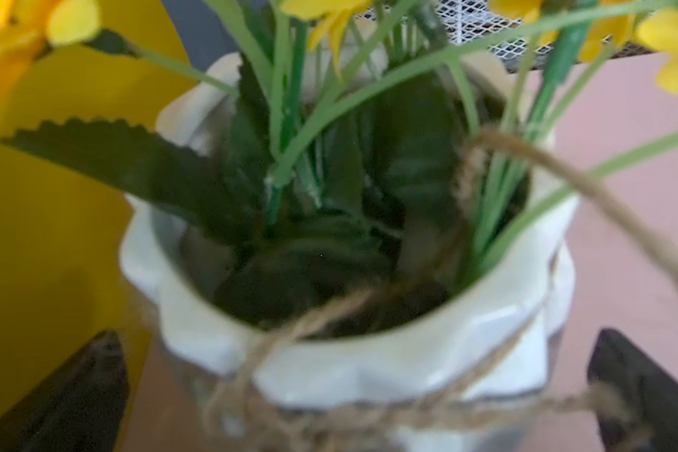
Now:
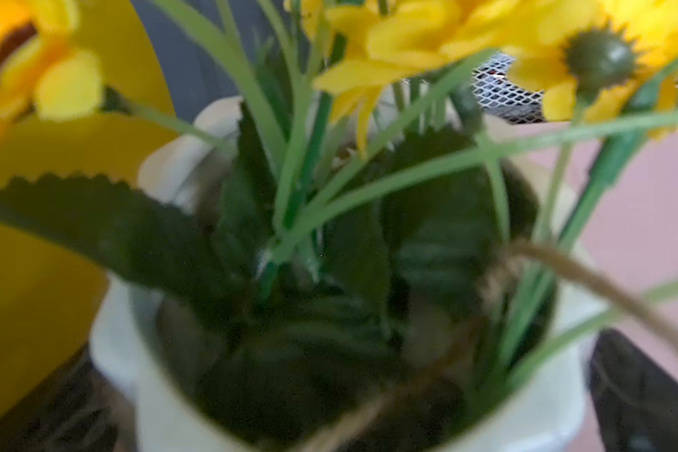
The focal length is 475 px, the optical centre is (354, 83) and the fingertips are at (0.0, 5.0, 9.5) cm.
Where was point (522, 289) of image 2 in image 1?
[490, 184]
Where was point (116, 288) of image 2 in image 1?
[139, 214]
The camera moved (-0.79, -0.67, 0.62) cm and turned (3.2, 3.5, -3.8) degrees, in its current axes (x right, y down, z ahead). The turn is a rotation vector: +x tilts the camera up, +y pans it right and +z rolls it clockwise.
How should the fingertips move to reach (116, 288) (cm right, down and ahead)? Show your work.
Match in image 1: (139, 214)
Lens distortion: small
Without the rotation = (139, 214) rotated by (-3.2, -3.5, 3.8) degrees = (89, 231)
Parallax in y = 231 - 288 = -57 px
Pixels from centre = 231 - 83 = 148 px
Depth = (focal length · move down - pixels from centre · move ahead) / parallax = (475 · (-0.67) - 148 · 0.62) / (-57) = (-318.25 - 91.76) / (-57) = -410.01 / (-57) = 7.2 cm
Right of the camera ≈ -3.6 cm
Down from the camera ≈ 2.9 cm
Offset = (right, down, depth) - fingertips = (-3.6, 2.9, 7.2) - (0.0, 5.0, 9.5) = (-3.6, -2.1, -2.3) cm
Would closing now pinch that exact spot? no
